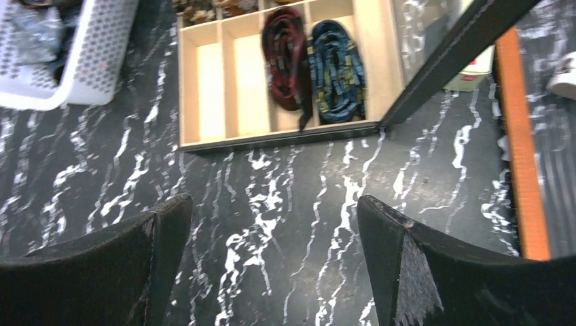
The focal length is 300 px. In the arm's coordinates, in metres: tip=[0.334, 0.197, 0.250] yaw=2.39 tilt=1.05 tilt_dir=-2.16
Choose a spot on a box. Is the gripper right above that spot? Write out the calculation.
Box: pixel (233, 119)
Spot straight below the gripper: (328, 207)
Offset right in the picture ≈ -0.120 m
Offset up in the picture ≈ 0.117 m
Picture right, in the arm's axes = (cos(yaw), sin(yaw)) = (cos(2.39), sin(2.39)) = (-0.731, 0.683)
Picture up, in the arm's axes = (-sin(yaw), cos(yaw)) = (-0.683, -0.731)
Move = offset right × picture right + offset up × picture up = -0.120 × (-0.731, 0.683) + 0.117 × (-0.683, -0.731) = (0.008, -0.167) m
Goal = tip + move = (0.334, 0.197) + (0.008, -0.167) = (0.342, 0.030) m
Length of the move = √(0.008² + (-0.167)²) = 0.167 m
Lined up (within 0.02 m)? 0.167 ≥ 0.02, so no
